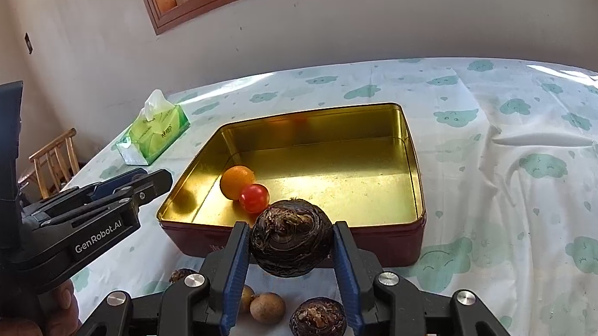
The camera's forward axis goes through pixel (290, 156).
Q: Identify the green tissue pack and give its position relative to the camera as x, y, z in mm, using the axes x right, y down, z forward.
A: -242, -76, 463
